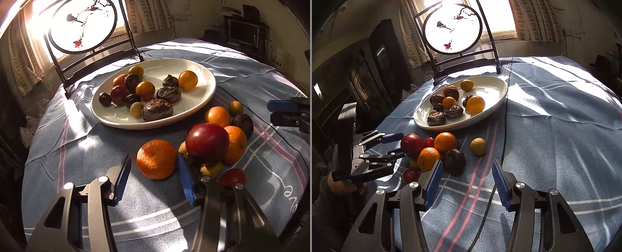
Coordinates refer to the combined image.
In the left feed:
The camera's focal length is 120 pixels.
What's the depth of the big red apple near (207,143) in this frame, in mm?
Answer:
89 millimeters
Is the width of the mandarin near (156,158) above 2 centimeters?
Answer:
yes
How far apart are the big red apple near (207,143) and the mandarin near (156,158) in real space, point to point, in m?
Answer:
0.049 meters
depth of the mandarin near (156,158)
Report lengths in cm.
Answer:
11.2 centimeters
